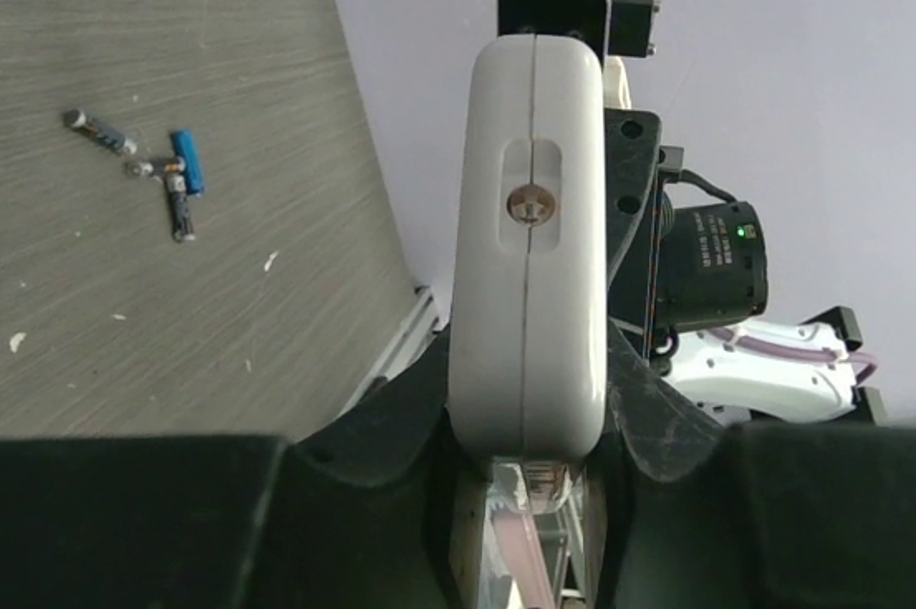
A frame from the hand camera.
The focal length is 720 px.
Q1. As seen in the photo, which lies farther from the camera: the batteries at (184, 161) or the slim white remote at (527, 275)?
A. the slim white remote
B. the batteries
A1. B

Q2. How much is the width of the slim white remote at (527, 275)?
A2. 0.018 m

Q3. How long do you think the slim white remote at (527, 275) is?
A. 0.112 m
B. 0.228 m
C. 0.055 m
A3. C

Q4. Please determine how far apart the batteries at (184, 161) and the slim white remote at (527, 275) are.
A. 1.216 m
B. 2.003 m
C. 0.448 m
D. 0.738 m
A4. C

